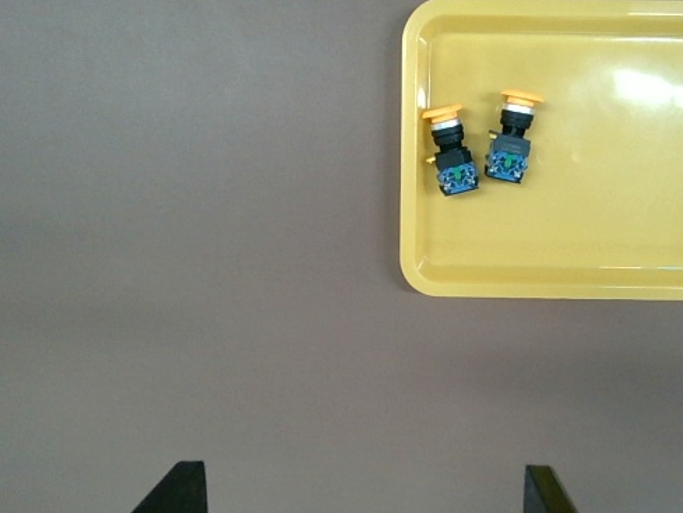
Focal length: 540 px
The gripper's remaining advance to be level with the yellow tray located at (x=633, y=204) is 37.2 centimetres.
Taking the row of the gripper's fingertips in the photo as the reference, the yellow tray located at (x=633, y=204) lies above it.
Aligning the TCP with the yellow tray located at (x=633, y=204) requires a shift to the right.
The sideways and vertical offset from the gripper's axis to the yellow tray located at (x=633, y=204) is 23.6 centimetres to the right and 9.1 centimetres up.
